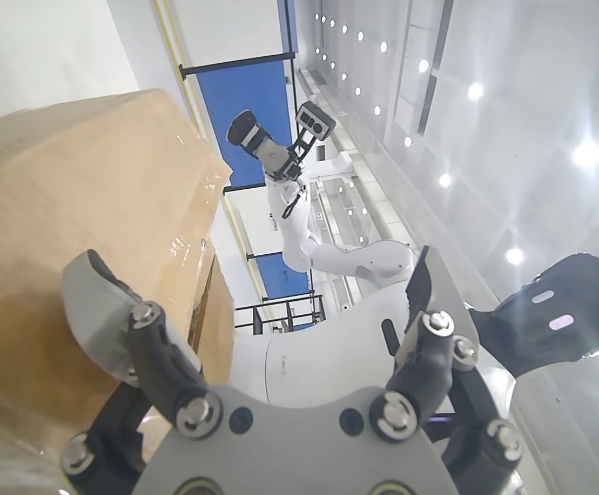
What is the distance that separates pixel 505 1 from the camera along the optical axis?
10.155 feet

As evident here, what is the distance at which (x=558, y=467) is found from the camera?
315.9 cm

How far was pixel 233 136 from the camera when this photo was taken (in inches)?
15.90

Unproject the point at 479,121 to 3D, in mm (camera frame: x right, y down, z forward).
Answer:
(2846, -1971, 3888)

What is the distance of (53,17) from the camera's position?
0.967ft

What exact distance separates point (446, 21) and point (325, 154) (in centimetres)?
349.4

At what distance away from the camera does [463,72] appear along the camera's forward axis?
392.0cm

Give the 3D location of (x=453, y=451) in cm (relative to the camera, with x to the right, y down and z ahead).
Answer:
(4.2, 5.6, 6.9)

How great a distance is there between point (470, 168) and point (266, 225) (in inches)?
137.74

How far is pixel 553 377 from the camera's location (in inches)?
125.92

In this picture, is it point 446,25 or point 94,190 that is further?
point 446,25

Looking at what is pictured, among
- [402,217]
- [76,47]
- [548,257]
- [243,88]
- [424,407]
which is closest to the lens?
[424,407]

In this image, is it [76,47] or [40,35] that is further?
[76,47]

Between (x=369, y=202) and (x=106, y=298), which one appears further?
(x=369, y=202)

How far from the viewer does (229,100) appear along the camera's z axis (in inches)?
104.06

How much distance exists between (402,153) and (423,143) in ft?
1.87

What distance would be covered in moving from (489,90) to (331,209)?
3651 millimetres

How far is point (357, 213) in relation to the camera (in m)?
6.18

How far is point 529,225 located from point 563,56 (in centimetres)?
215.7

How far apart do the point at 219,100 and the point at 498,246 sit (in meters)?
4.45

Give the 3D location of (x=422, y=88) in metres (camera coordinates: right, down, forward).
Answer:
(2.317, -2.970, 4.650)

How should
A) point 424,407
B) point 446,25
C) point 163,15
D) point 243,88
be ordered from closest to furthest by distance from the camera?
point 424,407 < point 163,15 < point 243,88 < point 446,25

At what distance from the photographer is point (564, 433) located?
310.3 cm
